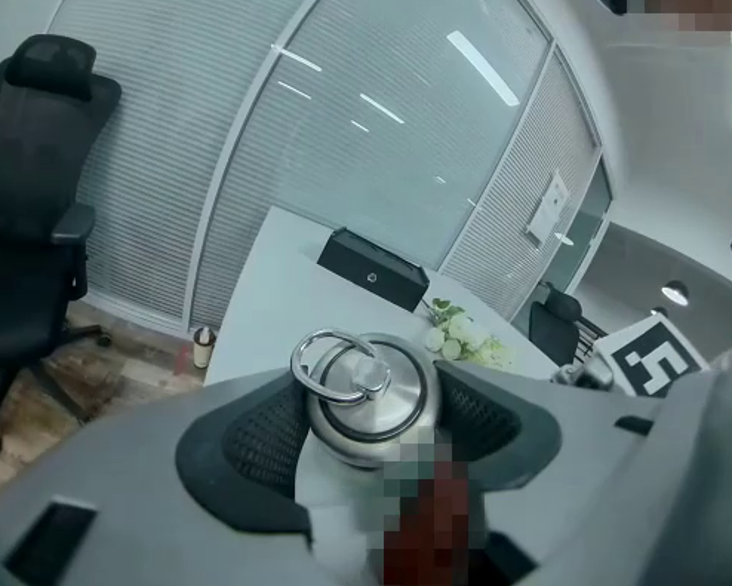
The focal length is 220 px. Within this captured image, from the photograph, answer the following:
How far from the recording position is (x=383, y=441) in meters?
0.076

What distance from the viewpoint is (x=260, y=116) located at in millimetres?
583

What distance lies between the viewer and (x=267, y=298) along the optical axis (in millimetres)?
311

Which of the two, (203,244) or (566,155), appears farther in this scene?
(566,155)

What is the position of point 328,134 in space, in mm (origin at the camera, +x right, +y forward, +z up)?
(-141, 680, 569)

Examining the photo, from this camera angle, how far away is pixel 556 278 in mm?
1777

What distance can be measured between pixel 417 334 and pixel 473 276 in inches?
41.11

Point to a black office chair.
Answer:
[9, 232]

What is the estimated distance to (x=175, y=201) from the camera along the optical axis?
25.31 inches

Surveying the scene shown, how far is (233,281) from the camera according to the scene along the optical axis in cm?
88.2

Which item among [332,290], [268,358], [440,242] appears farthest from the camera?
[440,242]

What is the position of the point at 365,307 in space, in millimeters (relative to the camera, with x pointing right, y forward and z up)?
(-1, 430, -29)

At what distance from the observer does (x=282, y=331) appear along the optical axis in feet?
0.906

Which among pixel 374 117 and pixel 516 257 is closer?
pixel 374 117

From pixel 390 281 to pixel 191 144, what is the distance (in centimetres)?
81.7

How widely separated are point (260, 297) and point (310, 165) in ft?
2.084

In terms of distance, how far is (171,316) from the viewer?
86.8 centimetres

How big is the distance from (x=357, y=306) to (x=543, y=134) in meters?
1.507

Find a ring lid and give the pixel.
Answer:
[344,368]
